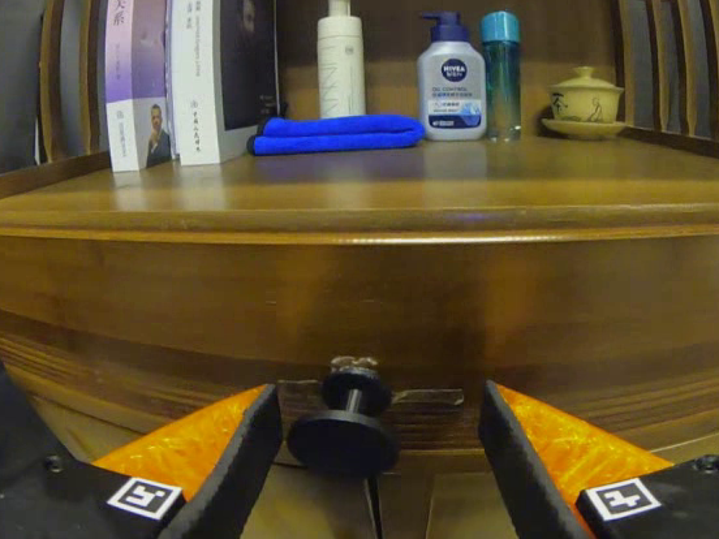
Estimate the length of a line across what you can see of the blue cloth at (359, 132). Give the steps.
Physical size ≈ 13.4 cm
Edges: (252, 137), (423, 130)
Apparent size = √((423 - 252)² + (137 - 130)²) = 171 px
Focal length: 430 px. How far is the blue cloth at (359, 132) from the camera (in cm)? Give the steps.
Depth = focal length × physical size / apparent size = 430 × 13.4 / 171 = 33.7 cm
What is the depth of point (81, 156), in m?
0.289
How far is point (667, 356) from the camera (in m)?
0.154
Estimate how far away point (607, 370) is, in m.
0.157
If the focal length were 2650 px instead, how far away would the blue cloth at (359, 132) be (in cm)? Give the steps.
Depth = focal length × physical size / apparent size = 2650 × 13.4 / 171 = 207.7 cm
